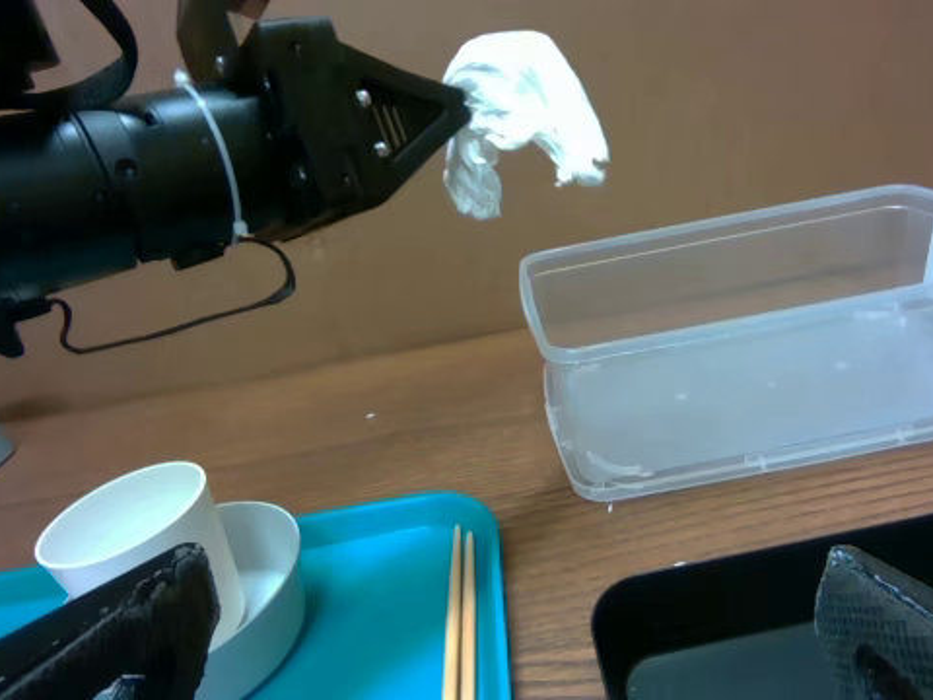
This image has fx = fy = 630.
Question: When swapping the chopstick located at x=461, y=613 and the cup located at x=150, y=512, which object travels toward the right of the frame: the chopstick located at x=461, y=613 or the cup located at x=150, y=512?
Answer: The cup.

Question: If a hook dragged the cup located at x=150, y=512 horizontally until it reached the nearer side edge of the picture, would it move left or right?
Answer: Left.

